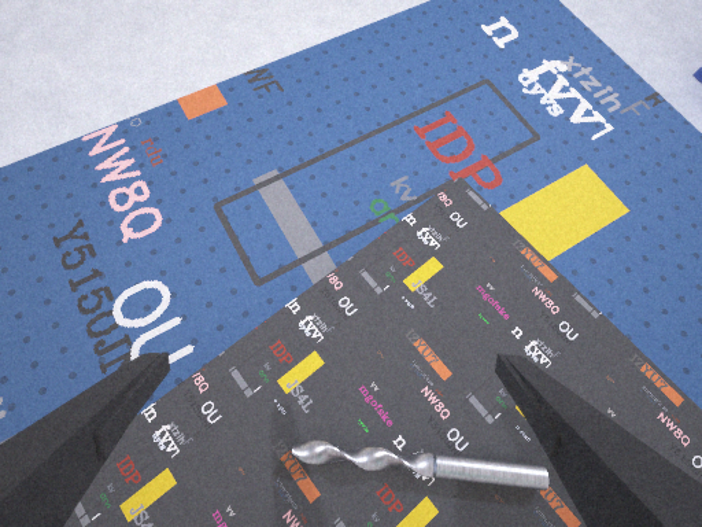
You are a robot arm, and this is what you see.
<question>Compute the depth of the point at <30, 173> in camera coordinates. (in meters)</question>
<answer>0.201 m</answer>
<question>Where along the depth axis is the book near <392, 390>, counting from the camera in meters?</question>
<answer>0.151 m</answer>
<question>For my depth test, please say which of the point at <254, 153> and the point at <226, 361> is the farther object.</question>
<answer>the point at <254, 153></answer>
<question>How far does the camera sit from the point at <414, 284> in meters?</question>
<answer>0.167 m</answer>
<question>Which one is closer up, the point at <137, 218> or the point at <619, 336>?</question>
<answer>the point at <619, 336></answer>
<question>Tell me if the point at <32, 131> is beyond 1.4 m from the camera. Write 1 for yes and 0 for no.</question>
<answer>0</answer>
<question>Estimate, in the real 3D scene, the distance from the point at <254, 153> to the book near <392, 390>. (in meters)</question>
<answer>0.141 m</answer>
